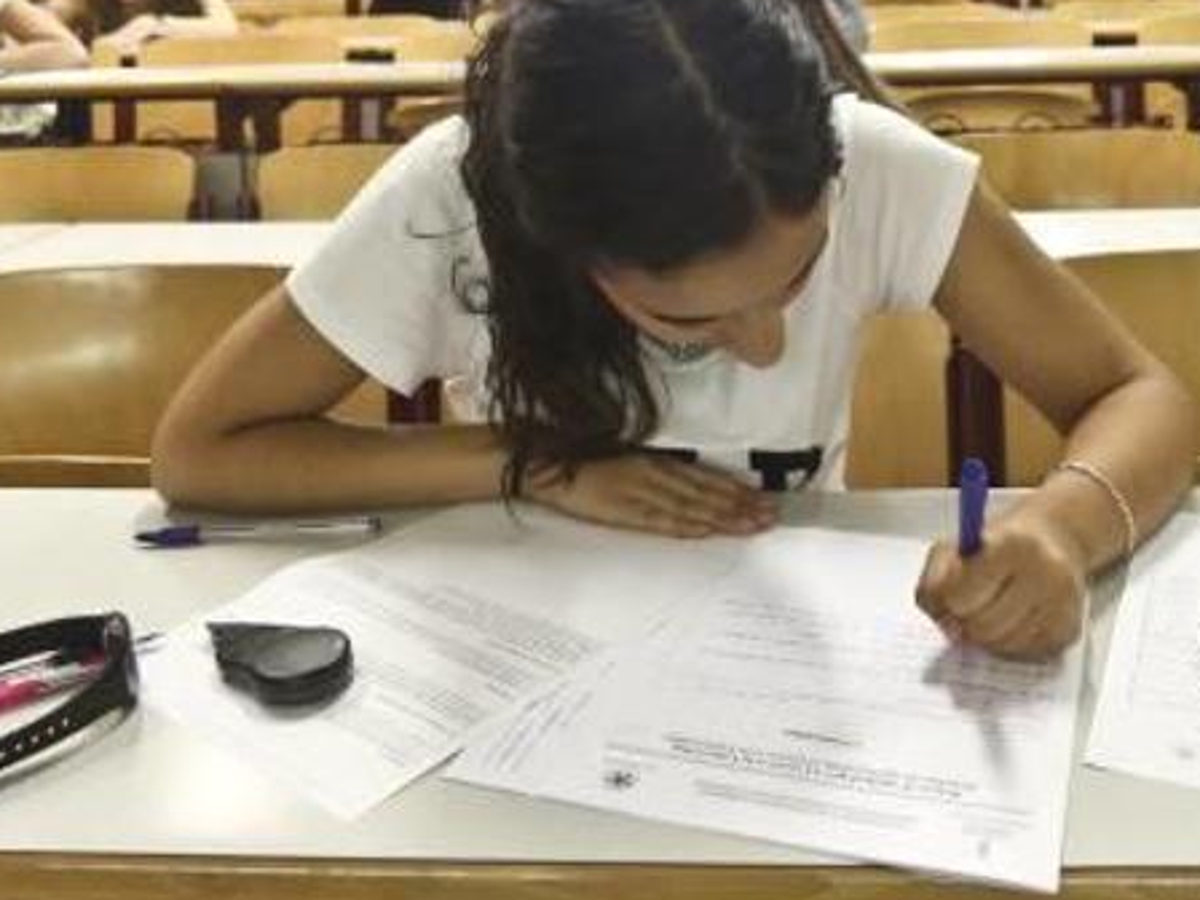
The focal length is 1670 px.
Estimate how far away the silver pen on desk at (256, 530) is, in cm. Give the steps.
Endpoints: (132, 534), (381, 530)
Actual span ≈ 18.6 cm
Span in pixels = √((381 − 132)² + (534 − 530)²) = 249 px
Depth = focal length × actual span ÷ span in pixels = 1670 × 18.6 ÷ 249 = 124.7 cm
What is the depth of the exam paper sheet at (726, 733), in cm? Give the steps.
Endpoints: (446, 769), (1061, 876)
Actual span ≈ 33.9 cm
Span in pixels = √((1061 − 446)² + (876 − 769)²) = 624 px
Depth = focal length × actual span ÷ span in pixels = 1670 × 33.9 ÷ 624 = 90.7 cm
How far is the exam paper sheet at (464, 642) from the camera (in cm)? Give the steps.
Endpoints: (275, 785), (715, 541)
Actual span ≈ 31.8 cm
Span in pixels = √((715 − 275)² + (785 − 541)²) = 503 px
Depth = focal length × actual span ÷ span in pixels = 1670 × 31.8 ÷ 503 = 105.6 cm
